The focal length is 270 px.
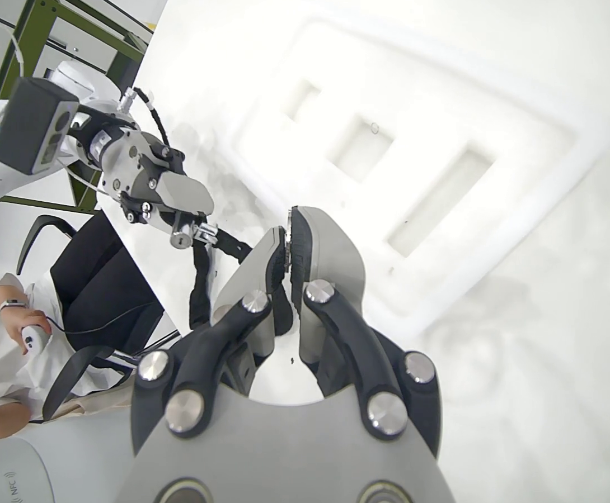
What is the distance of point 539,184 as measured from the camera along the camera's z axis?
17.2cm

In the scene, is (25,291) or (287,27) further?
(25,291)

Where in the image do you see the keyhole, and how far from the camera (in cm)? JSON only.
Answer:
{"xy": [178, 242], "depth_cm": 23.5}

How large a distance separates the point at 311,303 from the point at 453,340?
200 mm

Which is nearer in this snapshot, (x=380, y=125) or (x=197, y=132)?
(x=380, y=125)

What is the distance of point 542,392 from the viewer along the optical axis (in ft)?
0.65

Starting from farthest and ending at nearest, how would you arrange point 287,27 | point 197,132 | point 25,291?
point 25,291, point 197,132, point 287,27

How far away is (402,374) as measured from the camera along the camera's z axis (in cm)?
7.1

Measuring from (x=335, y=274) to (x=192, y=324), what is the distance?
1.128 ft

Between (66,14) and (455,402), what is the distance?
1107mm

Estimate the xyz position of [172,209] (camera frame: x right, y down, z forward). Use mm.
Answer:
(-131, -40, 253)

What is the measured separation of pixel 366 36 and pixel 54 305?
3.092 ft

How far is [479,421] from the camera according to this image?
0.22 m

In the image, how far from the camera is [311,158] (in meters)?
0.26

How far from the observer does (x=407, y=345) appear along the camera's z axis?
24.9 centimetres

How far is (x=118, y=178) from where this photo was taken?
0.25 m

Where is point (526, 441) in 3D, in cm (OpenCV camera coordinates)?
(17.0, 14.6, 20.2)

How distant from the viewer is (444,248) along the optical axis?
203 millimetres
